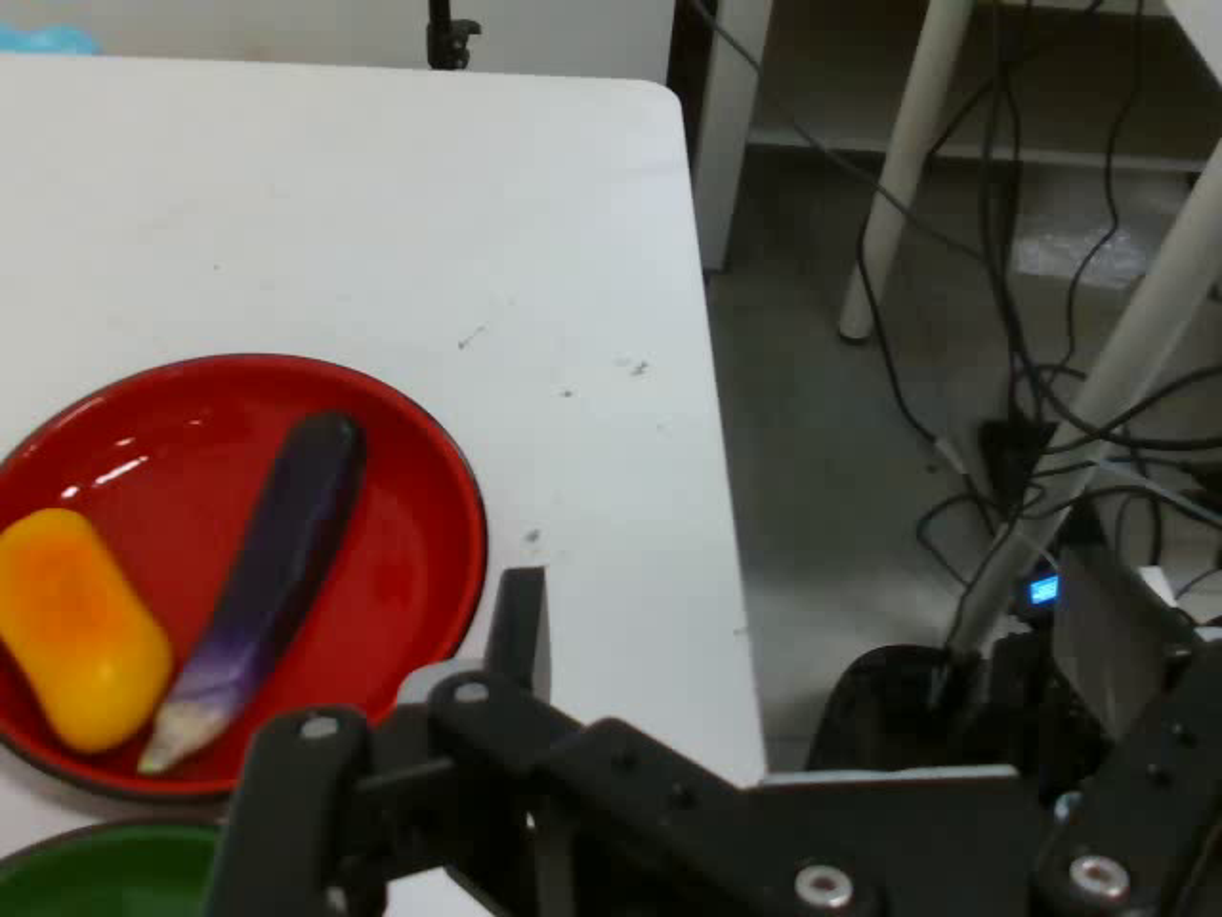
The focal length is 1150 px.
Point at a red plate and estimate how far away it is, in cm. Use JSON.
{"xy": [163, 457], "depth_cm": 58.7}
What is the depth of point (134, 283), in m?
0.665
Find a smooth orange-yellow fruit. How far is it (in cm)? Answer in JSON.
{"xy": [96, 658], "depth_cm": 48.3}
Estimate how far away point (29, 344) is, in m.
0.630
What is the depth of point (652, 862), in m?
0.103
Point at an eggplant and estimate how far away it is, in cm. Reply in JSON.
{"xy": [294, 530], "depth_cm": 53.1}
